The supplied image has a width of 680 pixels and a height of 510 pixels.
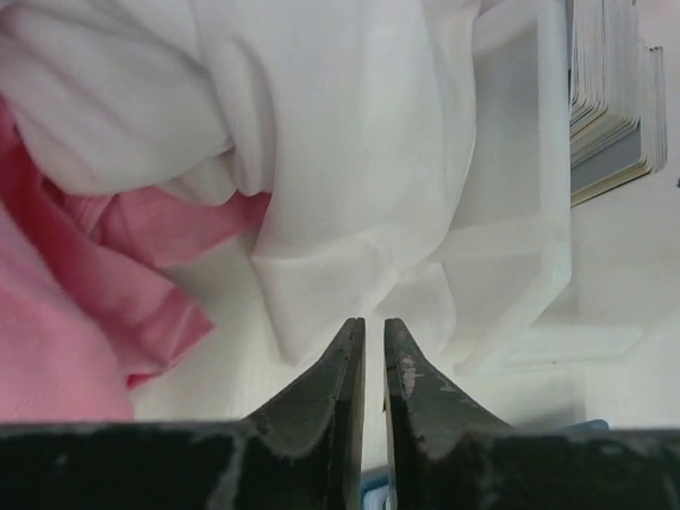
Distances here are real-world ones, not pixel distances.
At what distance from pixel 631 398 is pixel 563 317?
8.0 cm

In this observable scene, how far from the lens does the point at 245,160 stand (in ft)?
0.47

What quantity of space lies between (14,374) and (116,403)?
27mm

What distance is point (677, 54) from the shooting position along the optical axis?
228 mm

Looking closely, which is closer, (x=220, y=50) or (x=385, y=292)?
(x=220, y=50)

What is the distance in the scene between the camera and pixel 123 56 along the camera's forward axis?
0.12 meters

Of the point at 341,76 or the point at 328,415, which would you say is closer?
the point at 328,415

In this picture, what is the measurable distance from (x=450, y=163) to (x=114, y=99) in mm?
123

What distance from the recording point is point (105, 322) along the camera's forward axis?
17.1 cm

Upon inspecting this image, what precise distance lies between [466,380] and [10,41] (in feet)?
0.71

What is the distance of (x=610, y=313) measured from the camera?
0.859 feet

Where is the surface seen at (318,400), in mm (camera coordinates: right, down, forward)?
(-3, 25, 87)

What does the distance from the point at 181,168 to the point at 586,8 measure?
15.8cm

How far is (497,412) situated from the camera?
0.838ft

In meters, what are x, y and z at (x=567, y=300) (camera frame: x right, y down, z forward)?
(0.130, 0.026, 0.283)

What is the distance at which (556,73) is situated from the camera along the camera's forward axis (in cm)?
18.0

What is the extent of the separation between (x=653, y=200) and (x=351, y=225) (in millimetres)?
166

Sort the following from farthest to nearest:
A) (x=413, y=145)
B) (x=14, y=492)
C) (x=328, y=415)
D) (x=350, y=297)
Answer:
(x=350, y=297) > (x=413, y=145) > (x=328, y=415) > (x=14, y=492)

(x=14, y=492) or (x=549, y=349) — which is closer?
(x=14, y=492)

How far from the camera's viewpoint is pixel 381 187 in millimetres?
178

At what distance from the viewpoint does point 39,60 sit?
126 millimetres

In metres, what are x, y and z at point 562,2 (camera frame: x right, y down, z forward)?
(0.082, -0.092, 0.183)

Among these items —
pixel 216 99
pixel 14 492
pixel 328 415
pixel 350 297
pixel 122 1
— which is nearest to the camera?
pixel 14 492
